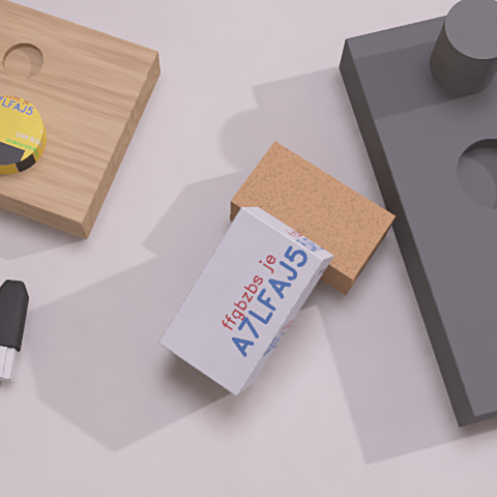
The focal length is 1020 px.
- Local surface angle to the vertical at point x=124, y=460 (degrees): 90
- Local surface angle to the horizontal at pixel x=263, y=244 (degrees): 24
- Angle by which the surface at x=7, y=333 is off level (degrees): 1
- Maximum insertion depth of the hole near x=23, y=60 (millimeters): 4
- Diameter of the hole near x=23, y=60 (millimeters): 21
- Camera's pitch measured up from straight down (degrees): 18
